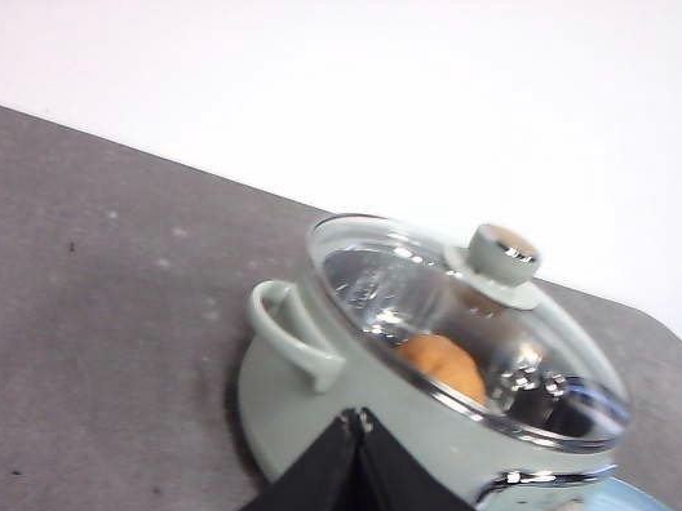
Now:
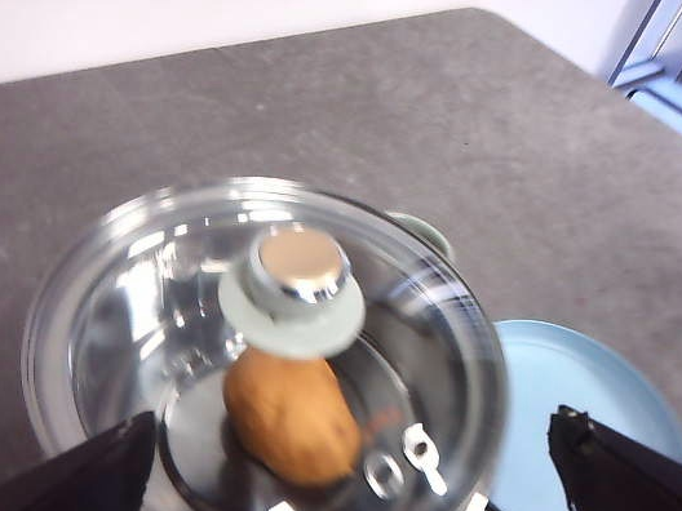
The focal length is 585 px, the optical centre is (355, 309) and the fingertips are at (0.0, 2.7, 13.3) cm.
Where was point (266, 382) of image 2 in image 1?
[432, 350]
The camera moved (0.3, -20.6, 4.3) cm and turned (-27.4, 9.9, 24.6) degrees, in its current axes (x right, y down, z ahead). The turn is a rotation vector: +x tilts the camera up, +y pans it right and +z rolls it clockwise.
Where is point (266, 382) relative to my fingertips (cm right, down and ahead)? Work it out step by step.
In image 1: (432, 350)
Lens distortion: small
With the camera's turn undone = (432, 350) rotated by (27.4, -9.9, -24.6) degrees = (281, 48)
Disparity in y = 48 - 382 = -334 px
Pixels from centre = 48 - 309 = -261 px
Depth = (focal length * move down - pixels from centre * move ahead) / disparity = (585 * (-20.6) - (-261) * 4.3) / (-334) = (-12051 - (-1122.3)) / (-334) = -10928.7 / (-334) = 32.7 cm
Right of the camera = (x - centre x) * depth / focal length = (266 - 355) * 32.7 / 585 = -5.0 cm
Down from the camera = (y - centre y) * depth / focal length = (382 - 309) * 32.7 / 585 = 4.1 cm
From the fingertips = (right, down, depth) - fingertips = (-5.0, 4.1, 32.7) - (0.0, 2.7, 13.3) = (-5.0, 1.4, 19.4) cm
Between the fingers? no
